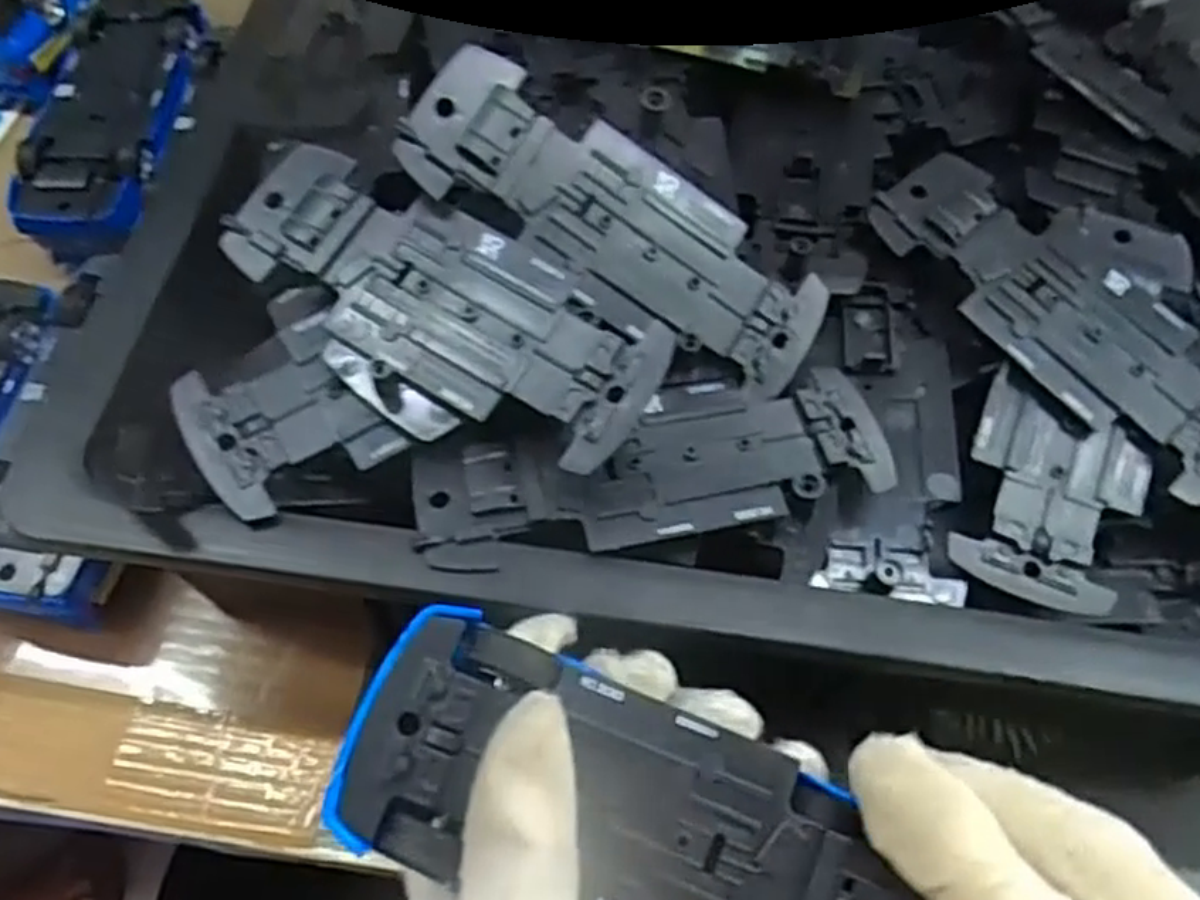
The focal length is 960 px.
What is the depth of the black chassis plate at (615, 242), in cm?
27.2
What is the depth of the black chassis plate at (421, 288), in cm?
26.0
